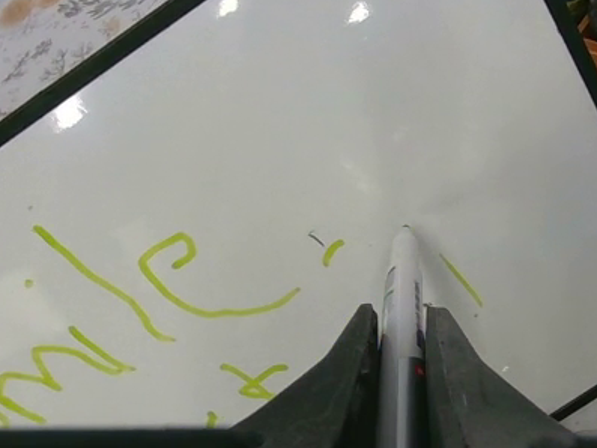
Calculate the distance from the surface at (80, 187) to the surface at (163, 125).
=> ~3.3 centimetres
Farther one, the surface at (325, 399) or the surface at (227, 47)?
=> the surface at (227, 47)
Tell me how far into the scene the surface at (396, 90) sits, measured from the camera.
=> ~20.6 centimetres
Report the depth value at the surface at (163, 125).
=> ~20.9 centimetres
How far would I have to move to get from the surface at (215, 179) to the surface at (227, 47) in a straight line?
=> ~4.1 centimetres
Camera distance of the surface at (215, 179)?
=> ~21.6 centimetres
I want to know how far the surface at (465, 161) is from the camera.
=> ~21.5 centimetres
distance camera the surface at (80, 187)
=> ~21.6 centimetres
